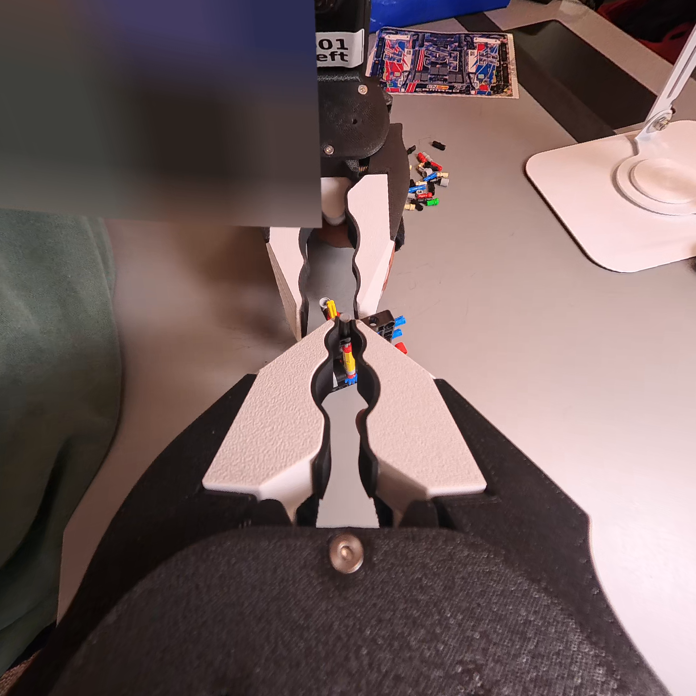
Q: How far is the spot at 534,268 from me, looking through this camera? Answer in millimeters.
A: 271
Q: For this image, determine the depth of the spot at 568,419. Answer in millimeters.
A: 217
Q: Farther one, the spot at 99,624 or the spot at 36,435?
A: spot at 36,435
